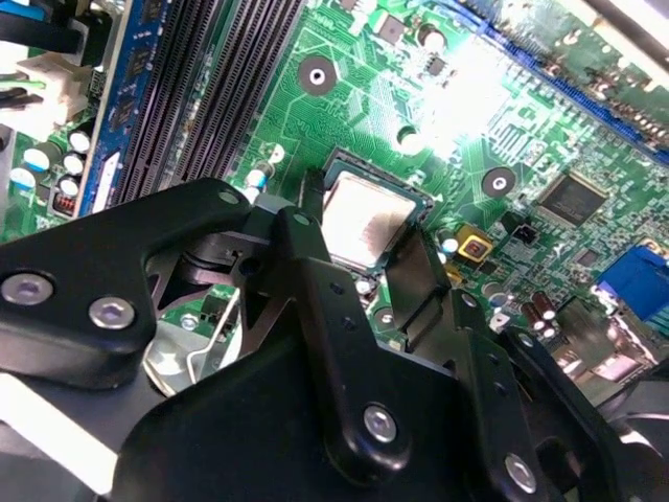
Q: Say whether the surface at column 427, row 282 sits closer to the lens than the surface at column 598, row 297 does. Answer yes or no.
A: Yes
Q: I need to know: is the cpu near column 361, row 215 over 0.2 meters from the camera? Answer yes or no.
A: No
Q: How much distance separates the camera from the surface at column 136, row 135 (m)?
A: 0.133
